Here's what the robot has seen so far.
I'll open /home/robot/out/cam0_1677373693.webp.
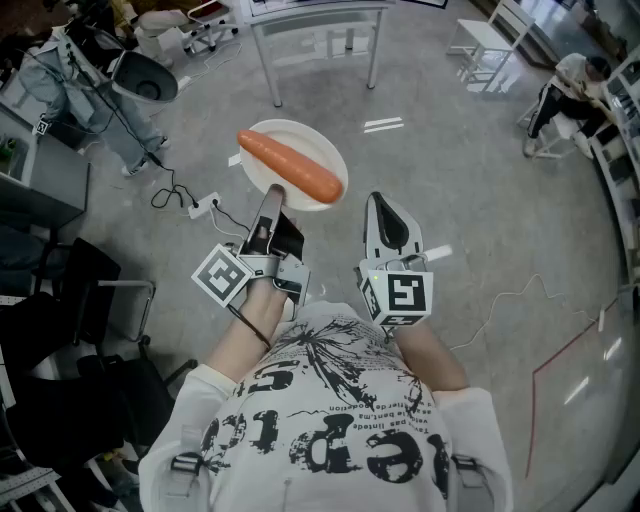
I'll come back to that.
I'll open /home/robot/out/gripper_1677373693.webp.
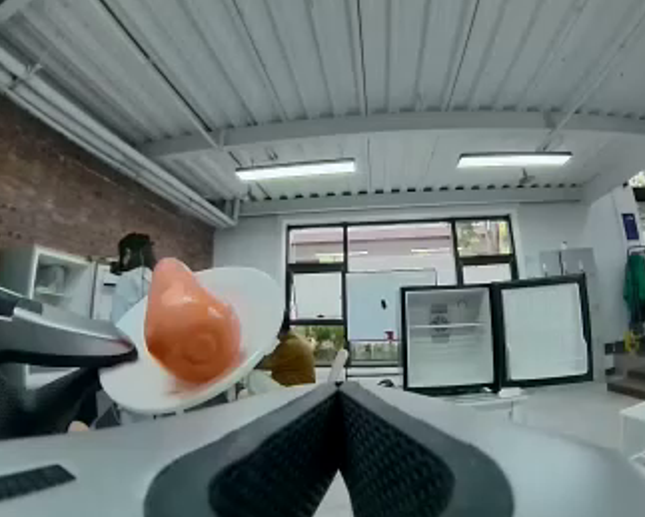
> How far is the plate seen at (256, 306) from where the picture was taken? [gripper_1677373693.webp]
Approx. 19 centimetres
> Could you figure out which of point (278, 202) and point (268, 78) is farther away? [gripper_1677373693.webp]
Point (278, 202)
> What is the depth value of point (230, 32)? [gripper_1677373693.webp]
Approx. 164 centimetres
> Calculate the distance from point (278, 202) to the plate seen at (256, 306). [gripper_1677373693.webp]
Approx. 445 centimetres
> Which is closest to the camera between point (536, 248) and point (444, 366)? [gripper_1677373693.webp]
Point (444, 366)
